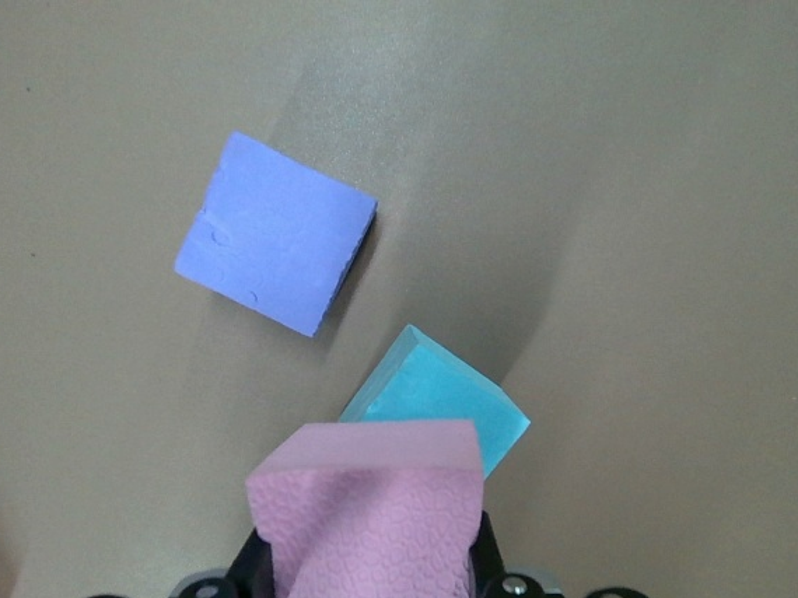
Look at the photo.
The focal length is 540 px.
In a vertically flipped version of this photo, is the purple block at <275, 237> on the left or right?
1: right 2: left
2
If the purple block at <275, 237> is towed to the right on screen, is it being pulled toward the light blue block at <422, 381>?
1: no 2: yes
2
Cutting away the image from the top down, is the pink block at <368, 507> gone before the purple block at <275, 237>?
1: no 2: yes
1
